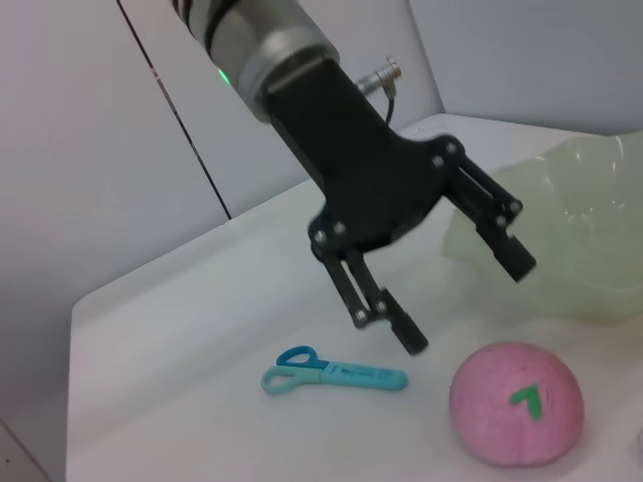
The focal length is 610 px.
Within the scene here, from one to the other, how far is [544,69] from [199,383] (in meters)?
0.50

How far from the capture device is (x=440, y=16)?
0.81 meters

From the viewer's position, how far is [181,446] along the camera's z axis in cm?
45.4

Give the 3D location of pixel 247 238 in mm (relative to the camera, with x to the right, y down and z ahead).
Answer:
(-103, -5, 781)

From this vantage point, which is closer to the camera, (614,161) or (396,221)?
(396,221)

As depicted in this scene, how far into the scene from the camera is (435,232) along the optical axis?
59.8cm

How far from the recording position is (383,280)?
0.56 meters

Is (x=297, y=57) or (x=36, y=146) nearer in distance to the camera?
(x=297, y=57)

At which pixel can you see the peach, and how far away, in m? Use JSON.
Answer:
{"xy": [517, 405], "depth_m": 0.304}

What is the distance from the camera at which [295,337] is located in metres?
0.53

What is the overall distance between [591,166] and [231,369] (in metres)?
0.34

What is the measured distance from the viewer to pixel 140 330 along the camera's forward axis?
0.66m

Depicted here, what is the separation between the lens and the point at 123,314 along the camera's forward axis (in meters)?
0.71

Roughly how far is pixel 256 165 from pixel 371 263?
34.4 centimetres

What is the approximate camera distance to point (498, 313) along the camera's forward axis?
448 millimetres

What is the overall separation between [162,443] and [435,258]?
277mm

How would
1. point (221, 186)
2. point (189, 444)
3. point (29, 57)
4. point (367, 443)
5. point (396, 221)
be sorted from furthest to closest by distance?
point (221, 186) → point (29, 57) → point (189, 444) → point (367, 443) → point (396, 221)

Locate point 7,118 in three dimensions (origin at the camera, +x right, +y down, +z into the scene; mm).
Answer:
(-384, -148, 735)
